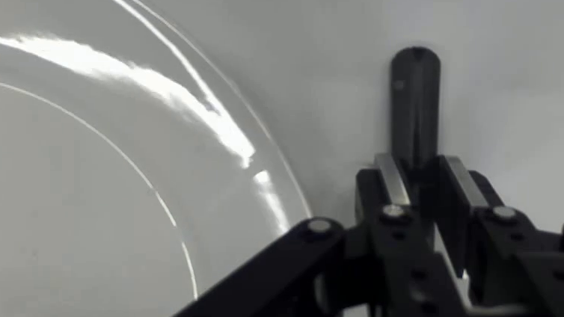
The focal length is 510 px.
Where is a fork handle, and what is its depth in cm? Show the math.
Pixel: (416, 102)
Edges: (412, 171), (415, 46)
Size in pixels = sqrt((415 - 412)^2 + (171 - 46)^2) = 125 px
Real size: about 4.0 cm
Depth = focal length * real size / size in pixels = 510 * 4.0 / 125 = 16.3 cm
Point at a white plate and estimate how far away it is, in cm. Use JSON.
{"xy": [34, 217], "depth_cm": 18.1}
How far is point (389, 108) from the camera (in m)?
0.17
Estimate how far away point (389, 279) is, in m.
0.10
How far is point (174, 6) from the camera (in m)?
0.16
